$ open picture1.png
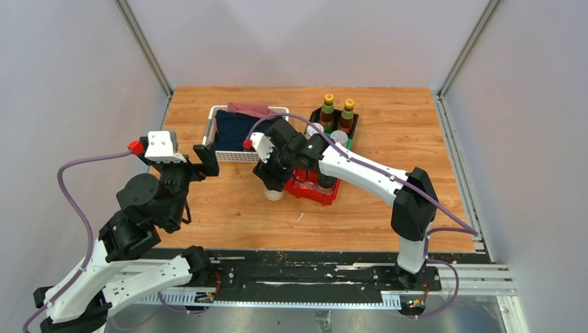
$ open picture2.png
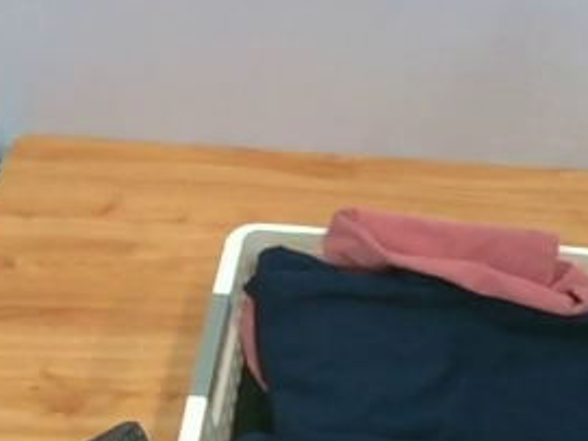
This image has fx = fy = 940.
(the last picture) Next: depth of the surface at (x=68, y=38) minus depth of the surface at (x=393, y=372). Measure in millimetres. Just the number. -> 213
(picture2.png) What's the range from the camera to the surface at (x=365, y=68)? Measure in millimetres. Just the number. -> 766
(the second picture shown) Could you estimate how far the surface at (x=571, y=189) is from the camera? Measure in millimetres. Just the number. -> 782
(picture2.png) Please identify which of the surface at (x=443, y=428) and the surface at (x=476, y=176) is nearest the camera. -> surface at (x=443, y=428)
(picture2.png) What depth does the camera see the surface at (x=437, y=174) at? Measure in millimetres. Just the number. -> 800
